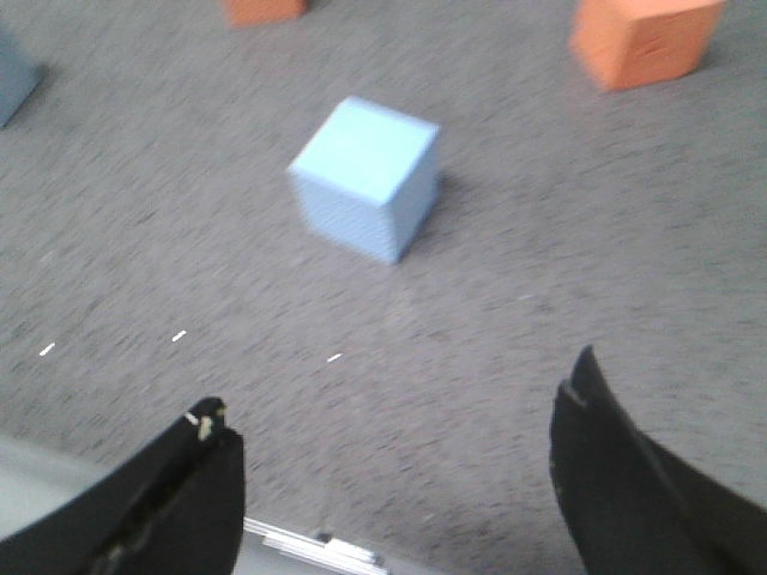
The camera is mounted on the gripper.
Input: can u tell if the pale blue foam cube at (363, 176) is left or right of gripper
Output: Should be left.
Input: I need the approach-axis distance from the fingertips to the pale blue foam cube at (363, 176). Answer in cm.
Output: I'd say 21.4 cm.
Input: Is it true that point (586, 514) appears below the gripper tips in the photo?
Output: Yes.
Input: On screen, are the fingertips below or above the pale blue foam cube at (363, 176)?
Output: The fingertips appear below the pale blue foam cube at (363, 176) in the picture.
